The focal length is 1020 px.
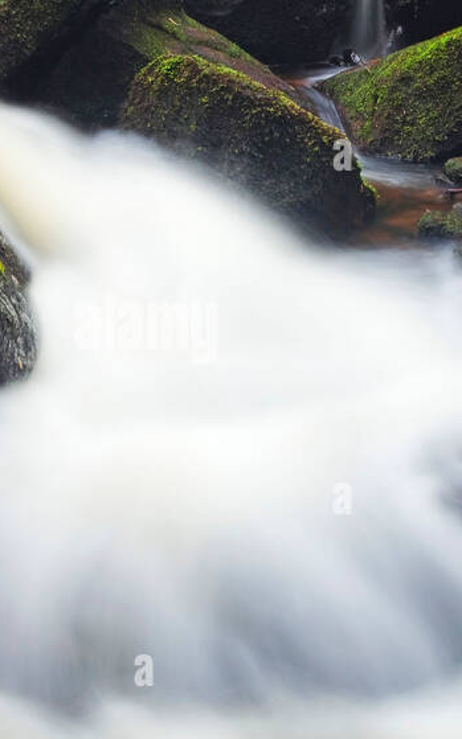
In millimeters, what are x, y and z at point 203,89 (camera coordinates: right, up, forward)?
(-176, 1671, 6117)

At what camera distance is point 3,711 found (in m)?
3.10

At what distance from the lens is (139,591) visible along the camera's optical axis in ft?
11.6

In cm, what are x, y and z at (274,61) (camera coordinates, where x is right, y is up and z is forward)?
(32, 236, 791)

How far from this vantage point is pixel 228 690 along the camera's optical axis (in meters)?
3.27

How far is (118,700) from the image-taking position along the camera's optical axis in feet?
10.5

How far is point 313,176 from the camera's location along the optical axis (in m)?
6.18

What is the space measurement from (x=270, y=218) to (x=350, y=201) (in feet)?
1.72

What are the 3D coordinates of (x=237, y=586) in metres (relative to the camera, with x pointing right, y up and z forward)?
(0.02, -0.77, 3.62)

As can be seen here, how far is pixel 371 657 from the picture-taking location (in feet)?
11.3

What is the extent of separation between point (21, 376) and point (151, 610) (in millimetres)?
1556

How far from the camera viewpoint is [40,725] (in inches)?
122

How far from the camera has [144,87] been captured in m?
6.28

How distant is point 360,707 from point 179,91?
407cm

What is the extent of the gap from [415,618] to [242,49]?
5223 millimetres

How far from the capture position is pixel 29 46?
6294 millimetres

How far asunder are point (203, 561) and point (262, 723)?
0.70 metres
